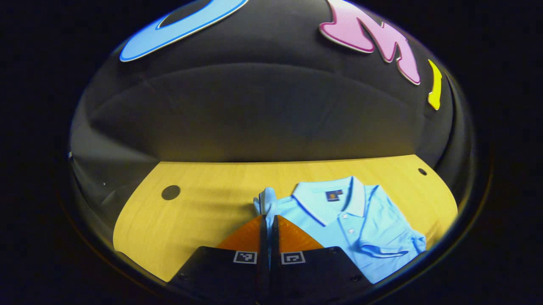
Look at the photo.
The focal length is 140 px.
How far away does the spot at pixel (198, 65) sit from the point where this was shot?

Approx. 5.4 inches

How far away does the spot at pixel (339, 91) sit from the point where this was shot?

Approx. 7.5 inches

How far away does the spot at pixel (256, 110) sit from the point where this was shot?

Approx. 8.5 inches

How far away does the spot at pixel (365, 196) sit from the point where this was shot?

Approx. 9.3 inches

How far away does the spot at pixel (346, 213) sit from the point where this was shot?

Approx. 8.2 inches

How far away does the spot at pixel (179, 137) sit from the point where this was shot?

Approx. 9.5 inches

